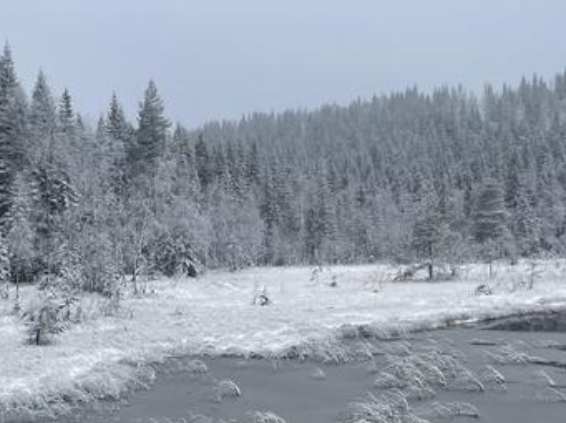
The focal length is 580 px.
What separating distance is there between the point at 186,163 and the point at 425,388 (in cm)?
6425

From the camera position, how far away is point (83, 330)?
2609 cm

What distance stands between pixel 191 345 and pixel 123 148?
176 ft

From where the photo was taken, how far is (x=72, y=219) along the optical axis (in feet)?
160

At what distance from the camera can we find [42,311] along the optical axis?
22.9m

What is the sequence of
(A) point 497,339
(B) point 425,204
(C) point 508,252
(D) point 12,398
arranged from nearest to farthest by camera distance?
(D) point 12,398 → (A) point 497,339 → (B) point 425,204 → (C) point 508,252

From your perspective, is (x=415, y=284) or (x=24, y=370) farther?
(x=415, y=284)

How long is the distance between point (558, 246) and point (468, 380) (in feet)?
243

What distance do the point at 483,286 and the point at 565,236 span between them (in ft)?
151

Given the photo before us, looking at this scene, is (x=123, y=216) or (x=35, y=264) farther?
(x=123, y=216)

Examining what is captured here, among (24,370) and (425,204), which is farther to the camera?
(425,204)

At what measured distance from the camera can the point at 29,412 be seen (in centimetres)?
1480

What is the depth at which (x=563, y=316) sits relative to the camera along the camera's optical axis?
1297 inches

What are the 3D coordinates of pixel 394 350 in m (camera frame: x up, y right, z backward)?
(-5.45, 4.21, -23.16)

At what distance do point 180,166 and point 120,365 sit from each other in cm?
5749

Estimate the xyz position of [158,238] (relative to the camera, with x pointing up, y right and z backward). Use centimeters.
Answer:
(-268, -1260, -5769)

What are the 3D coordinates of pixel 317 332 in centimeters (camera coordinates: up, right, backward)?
(-555, 151, -2675)

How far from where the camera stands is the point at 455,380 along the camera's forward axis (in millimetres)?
18342

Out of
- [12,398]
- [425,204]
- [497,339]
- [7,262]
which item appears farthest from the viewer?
[425,204]

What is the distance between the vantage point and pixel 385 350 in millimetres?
23268

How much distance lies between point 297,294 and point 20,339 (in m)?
23.0

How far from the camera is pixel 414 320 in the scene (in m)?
29.9

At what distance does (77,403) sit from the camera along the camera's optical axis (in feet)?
51.7
